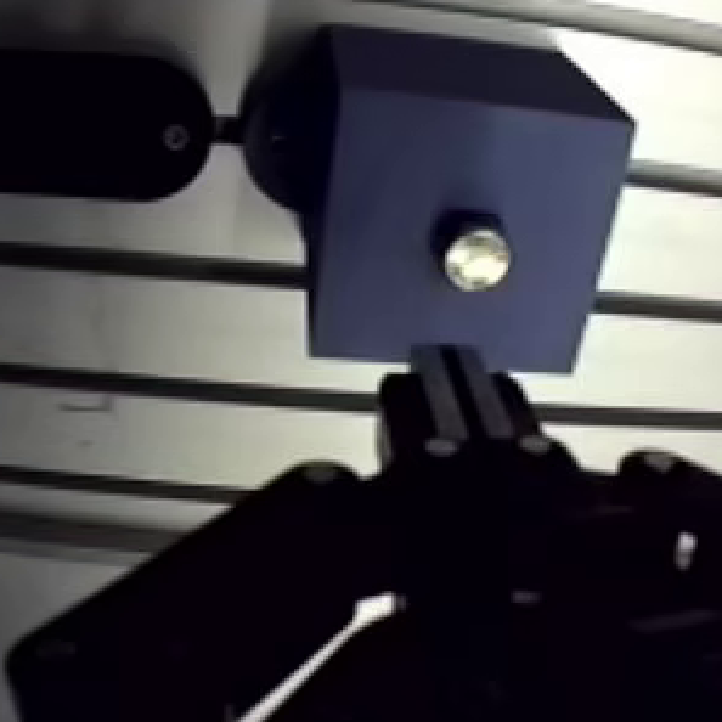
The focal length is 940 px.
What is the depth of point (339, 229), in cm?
22.9
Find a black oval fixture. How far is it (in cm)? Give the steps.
Pixel: (20, 122)
Edge pixels: (49, 196), (56, 51)
Apparent span = sqrt((56 - 49)^2 + (196 - 51)^2) = 145 px
Real span: about 4.6 cm
Depth = focal length * real span / apparent span = 940 * 4.6 / 145 = 29.8 cm
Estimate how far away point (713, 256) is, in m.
0.310
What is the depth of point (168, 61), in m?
0.280
